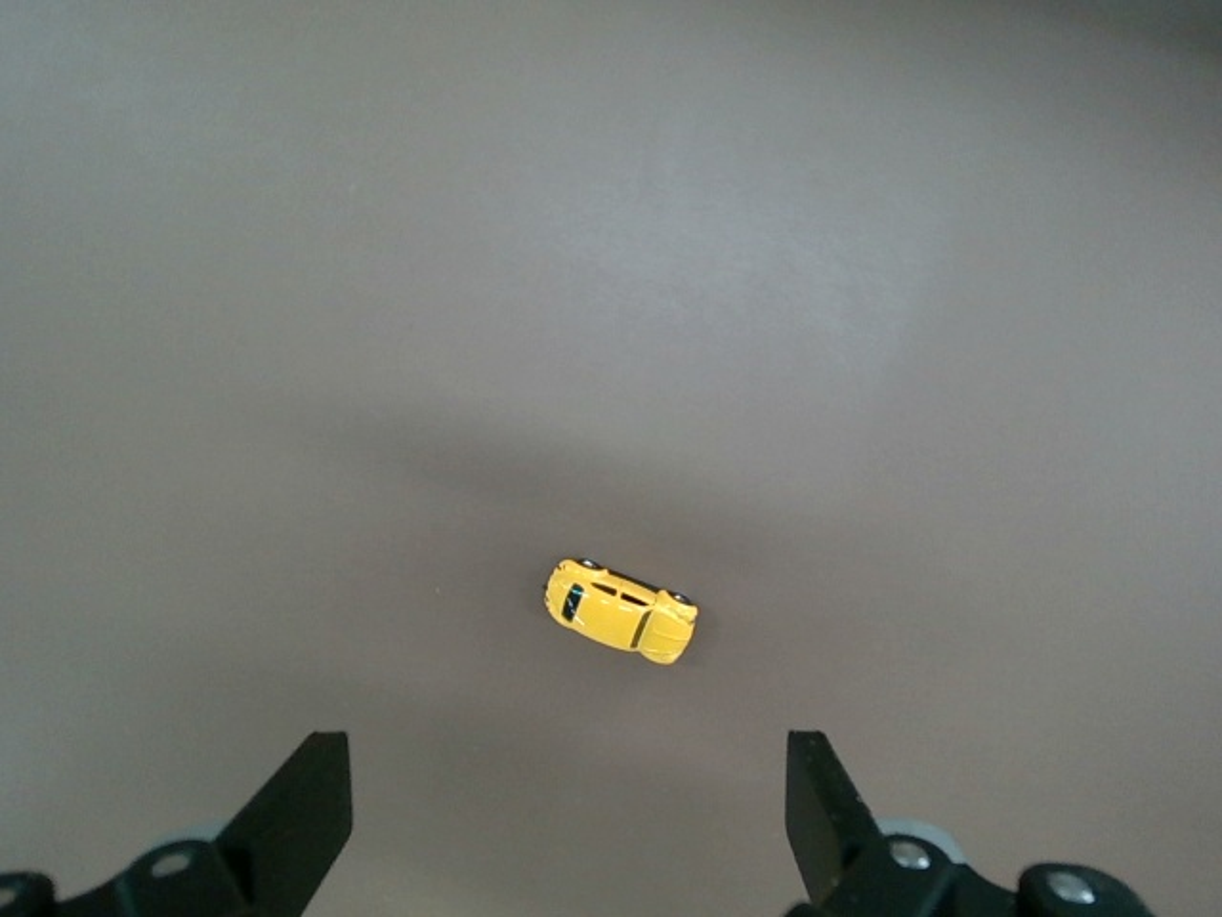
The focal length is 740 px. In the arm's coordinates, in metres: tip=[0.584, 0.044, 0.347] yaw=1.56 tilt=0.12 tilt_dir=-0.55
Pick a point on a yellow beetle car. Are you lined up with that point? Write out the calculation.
Yellow beetle car: pixel (634, 616)
Spot straight below the gripper: (633, 458)
Offset right in the image ≈ 0.001 m
Offset up in the image ≈ -0.100 m
Image right, in the arm's axes = (cos(yaw), sin(yaw)) = (cos(1.56), sin(1.56)) = (0.011, 1.000)
Image up, in the arm's axes = (-sin(yaw), cos(yaw)) = (-1.000, 0.011)
Move = offset right × image right + offset up × image up = 0.001 × (0.011, 1.000) + (-0.100) × (-1.000, 0.011) = (0.100, 0.000) m
Target = tip + move = (0.584, 0.044) + (0.100, 0.000) = (0.684, 0.044) m
Length of the move = √(0.100² + 0.000²) = 0.100 m
Lined up (within 0.02 m)? 0.100 ≥ 0.02, so no
